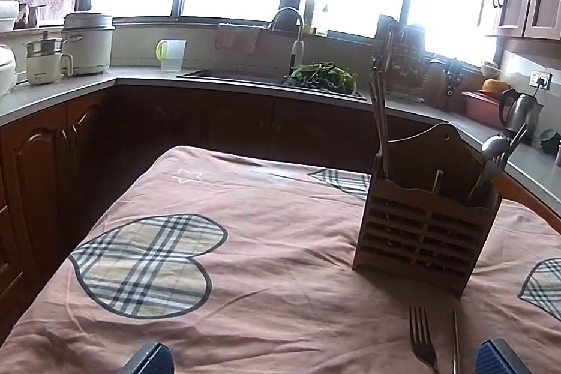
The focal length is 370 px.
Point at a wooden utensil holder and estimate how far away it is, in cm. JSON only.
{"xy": [416, 233], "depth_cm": 41.0}
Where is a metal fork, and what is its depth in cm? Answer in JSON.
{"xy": [420, 334], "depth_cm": 35.4}
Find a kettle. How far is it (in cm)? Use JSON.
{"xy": [526, 108], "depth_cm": 140.7}
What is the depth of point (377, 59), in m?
1.635
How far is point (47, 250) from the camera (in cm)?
104.7
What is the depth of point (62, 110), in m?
0.996
